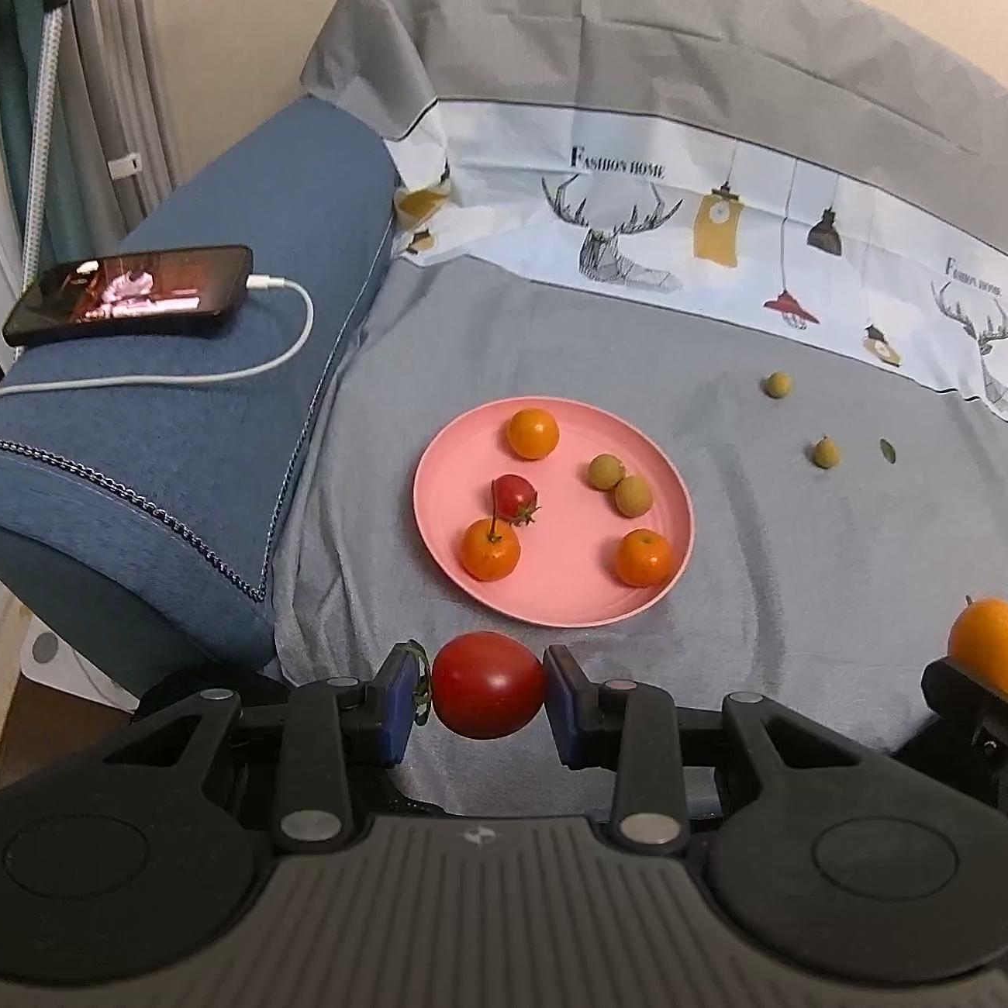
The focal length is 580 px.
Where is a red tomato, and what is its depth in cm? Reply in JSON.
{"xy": [490, 685], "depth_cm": 12.9}
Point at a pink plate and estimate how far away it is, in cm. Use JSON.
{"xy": [578, 559], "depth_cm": 39.6}
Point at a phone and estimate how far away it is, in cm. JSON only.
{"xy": [132, 295], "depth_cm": 27.8}
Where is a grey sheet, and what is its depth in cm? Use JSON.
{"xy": [849, 543], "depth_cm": 42.5}
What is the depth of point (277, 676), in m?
0.33
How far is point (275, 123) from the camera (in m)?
0.51
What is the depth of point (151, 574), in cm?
23.2
